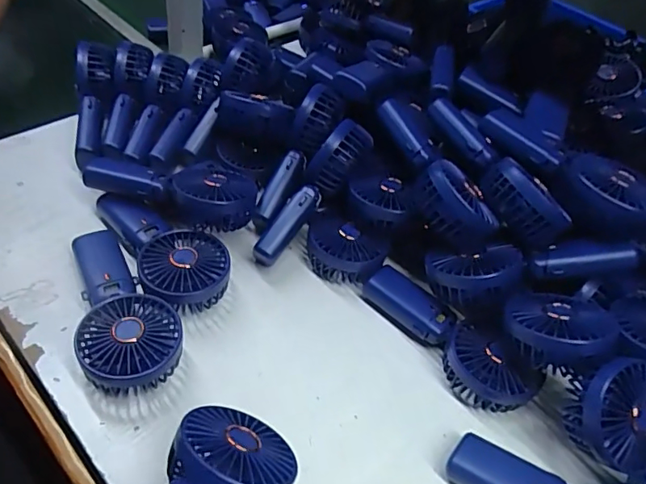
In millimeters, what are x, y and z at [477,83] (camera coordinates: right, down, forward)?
(187, -194, 649)

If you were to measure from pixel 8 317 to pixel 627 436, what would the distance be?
0.54 metres

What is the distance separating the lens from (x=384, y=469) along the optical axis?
443 mm

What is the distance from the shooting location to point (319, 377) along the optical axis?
19.36 inches

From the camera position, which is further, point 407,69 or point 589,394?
point 407,69

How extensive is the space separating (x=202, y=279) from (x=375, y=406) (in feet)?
0.67

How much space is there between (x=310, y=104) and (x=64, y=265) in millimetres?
318

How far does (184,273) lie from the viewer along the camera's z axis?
494 mm

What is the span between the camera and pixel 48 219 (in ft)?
1.81

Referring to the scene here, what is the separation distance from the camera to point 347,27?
782mm

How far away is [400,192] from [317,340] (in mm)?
179

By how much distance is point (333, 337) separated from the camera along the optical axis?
20.63 inches

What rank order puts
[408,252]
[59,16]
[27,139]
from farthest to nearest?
[59,16] → [27,139] → [408,252]

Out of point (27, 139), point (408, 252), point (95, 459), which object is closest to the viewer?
point (95, 459)

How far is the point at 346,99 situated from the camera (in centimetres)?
61.4

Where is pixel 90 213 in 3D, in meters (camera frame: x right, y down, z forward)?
(-0.263, -0.032, 0.569)

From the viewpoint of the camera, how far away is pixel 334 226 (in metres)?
0.57

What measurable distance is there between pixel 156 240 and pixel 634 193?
0.45 meters

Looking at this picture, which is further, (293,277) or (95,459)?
(293,277)

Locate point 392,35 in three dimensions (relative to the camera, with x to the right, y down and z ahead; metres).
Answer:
(0.094, -0.281, 0.716)

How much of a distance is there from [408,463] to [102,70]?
0.58m

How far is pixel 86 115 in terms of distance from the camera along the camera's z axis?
61.4 cm
